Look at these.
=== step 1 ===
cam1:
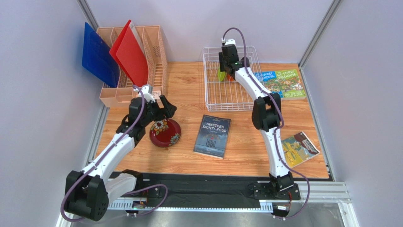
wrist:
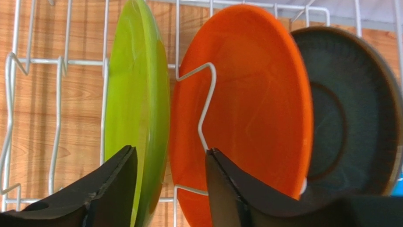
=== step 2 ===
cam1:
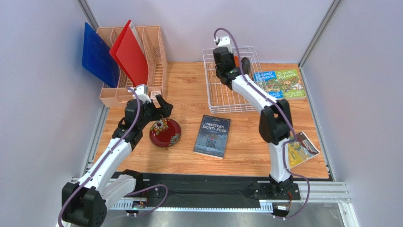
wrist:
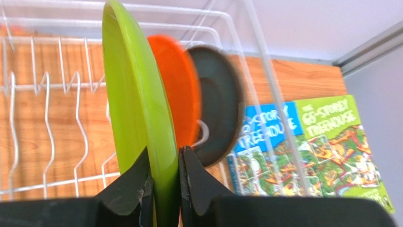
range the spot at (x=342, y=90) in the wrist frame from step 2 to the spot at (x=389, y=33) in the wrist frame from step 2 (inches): 5
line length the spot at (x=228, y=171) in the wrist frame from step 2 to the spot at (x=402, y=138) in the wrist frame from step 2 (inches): 13
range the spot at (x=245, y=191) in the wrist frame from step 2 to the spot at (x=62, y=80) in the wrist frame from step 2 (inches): 11
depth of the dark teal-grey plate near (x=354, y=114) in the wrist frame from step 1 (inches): 7
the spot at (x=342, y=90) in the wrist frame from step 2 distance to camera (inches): 22
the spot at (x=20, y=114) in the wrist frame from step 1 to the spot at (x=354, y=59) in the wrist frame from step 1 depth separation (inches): 2
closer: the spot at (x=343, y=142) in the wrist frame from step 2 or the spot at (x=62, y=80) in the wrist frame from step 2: spot at (x=62, y=80) in the wrist frame from step 2
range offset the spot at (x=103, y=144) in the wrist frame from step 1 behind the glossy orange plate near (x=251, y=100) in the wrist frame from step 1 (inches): 2
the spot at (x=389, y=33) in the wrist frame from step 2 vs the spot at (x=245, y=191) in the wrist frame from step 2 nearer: spot at (x=245, y=191) in the wrist frame from step 2
